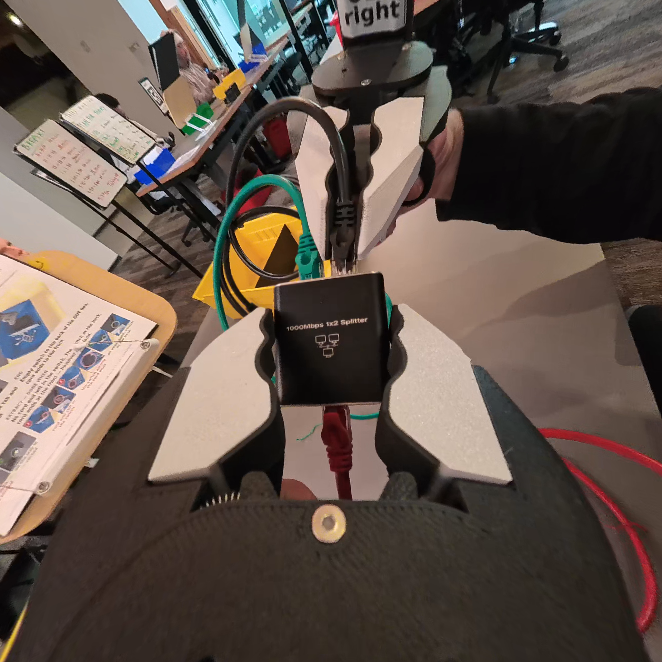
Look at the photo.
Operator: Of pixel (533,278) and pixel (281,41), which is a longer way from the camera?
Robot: pixel (281,41)
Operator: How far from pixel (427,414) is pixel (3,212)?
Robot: 5.084 m
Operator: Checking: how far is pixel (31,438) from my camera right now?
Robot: 0.343 m
